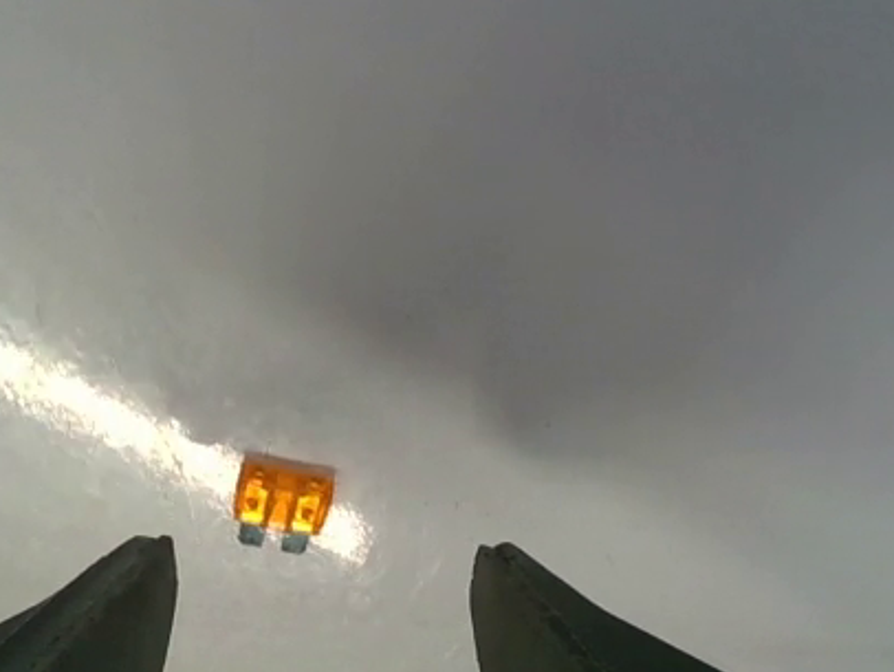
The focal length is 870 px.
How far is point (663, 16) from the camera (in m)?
0.131
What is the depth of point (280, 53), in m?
0.134
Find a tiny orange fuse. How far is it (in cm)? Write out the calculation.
Pixel: (280, 492)
Opposite edges: (236, 496), (327, 514)
Apparent size = √((327 - 236)² + (514 - 496)²) = 93 px
Real size ≈ 1.8 cm
Depth = focal length · real size / apparent size = 870 · 1.8 / 93 = 16.8 cm
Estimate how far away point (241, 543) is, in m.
0.178
